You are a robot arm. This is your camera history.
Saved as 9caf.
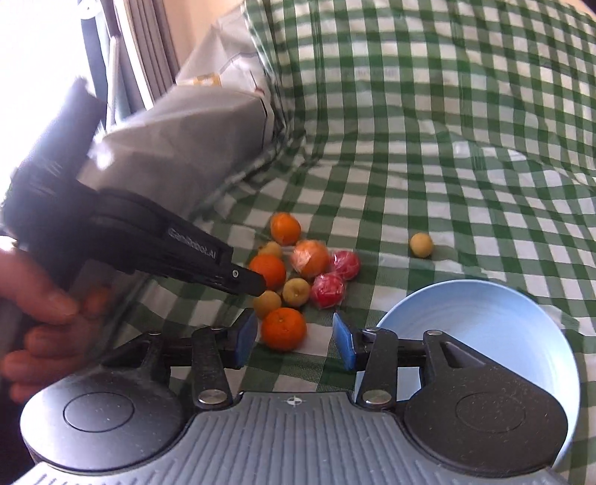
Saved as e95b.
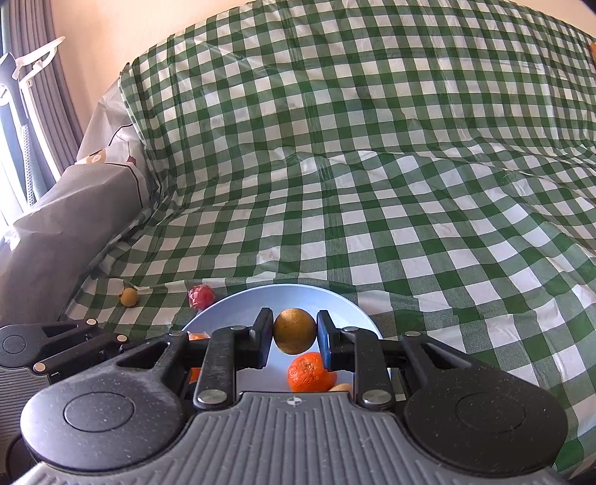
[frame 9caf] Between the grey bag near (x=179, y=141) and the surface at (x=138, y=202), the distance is 24.3 centimetres.
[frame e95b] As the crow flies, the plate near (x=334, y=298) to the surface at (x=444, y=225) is 20.3 centimetres.
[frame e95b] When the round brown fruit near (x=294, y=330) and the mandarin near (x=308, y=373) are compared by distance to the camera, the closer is the round brown fruit.
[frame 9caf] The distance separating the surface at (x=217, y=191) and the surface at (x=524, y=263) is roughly 40.8 centimetres.
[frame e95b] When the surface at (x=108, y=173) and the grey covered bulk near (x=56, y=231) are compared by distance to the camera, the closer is the grey covered bulk near (x=56, y=231).
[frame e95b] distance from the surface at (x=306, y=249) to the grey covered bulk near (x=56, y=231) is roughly 39.6 centimetres
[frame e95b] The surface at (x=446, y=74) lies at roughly 45.8 centimetres from the camera.
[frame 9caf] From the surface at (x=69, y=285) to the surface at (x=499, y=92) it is 66.7 centimetres.
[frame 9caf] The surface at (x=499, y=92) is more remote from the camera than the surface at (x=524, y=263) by 12.1 centimetres.
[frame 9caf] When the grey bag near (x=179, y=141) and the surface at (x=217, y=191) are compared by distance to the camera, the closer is the grey bag near (x=179, y=141).
